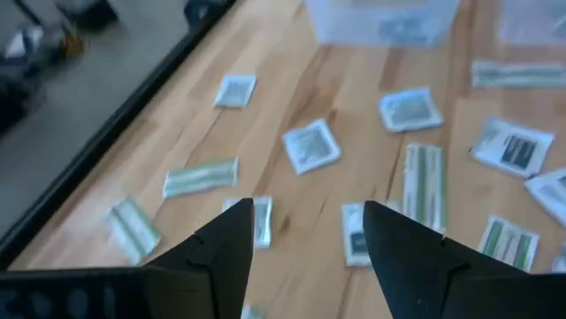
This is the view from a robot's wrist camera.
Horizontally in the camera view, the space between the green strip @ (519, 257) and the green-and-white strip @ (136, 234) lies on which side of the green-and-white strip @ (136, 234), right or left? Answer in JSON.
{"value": "right"}
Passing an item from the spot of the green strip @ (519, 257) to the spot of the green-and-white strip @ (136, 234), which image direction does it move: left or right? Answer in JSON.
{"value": "left"}
